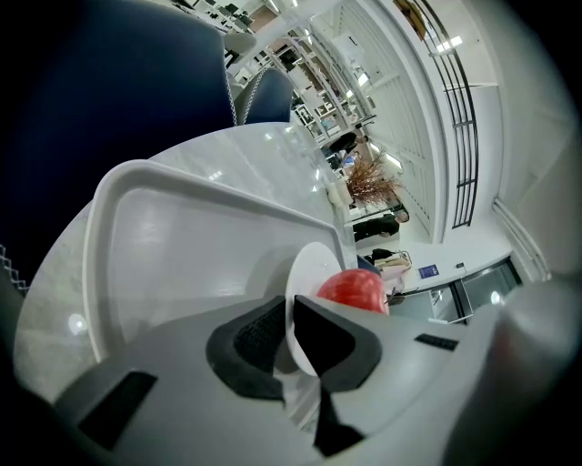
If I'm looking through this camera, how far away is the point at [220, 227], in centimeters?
11.0 cm
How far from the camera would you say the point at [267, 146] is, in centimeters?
24.6 cm
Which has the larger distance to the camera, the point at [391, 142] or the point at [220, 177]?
The point at [391, 142]
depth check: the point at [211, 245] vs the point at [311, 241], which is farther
The point at [311, 241]
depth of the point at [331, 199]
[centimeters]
50.2 cm
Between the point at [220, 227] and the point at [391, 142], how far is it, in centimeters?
544.6 cm
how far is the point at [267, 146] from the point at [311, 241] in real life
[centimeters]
20.3 cm
